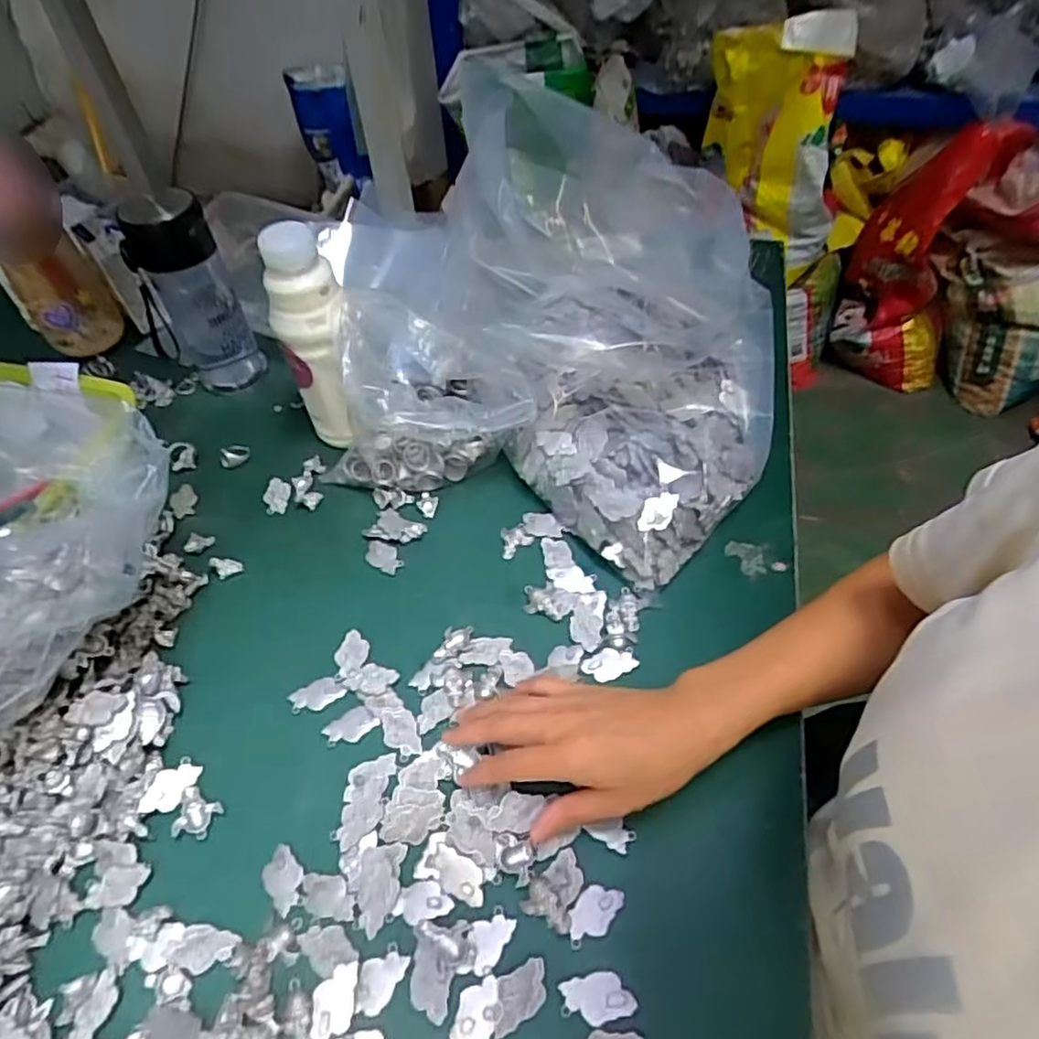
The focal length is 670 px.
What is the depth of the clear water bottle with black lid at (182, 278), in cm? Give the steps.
Edge pixels: (146, 194), (230, 391)
Real size ≈ 20.3 cm
Size in pixels = √((230 - 146)² + (391 - 194)²) = 214 px
Distance from the camera = focal length × real size / size in pixels = 670 × 20.3 / 214 = 63.6 cm
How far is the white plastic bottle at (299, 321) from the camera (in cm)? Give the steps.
Edge pixels: (291, 220), (328, 445)
Real size ≈ 19.3 cm
Size in pixels = √((328 - 291)² + (445 - 220)²) = 228 px
Distance from the camera = focal length × real size / size in pixels = 670 × 19.3 / 228 = 56.7 cm
